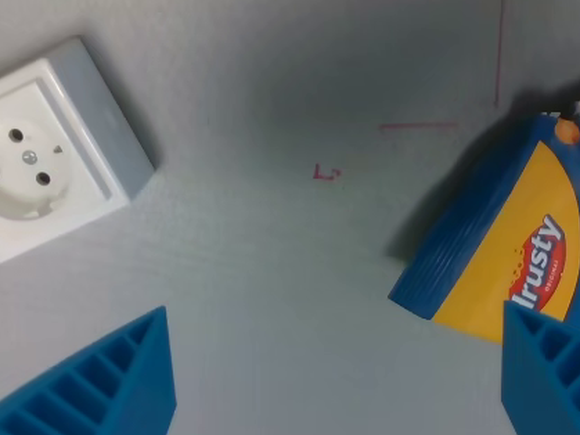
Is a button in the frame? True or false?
False
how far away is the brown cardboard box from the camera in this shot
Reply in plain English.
I can't spot any brown cardboard box.
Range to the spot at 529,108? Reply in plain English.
That's 36.4 centimeters.
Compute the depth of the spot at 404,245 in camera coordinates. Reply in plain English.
About 38.9 centimeters.
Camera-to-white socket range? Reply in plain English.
34.7 centimeters from the camera.
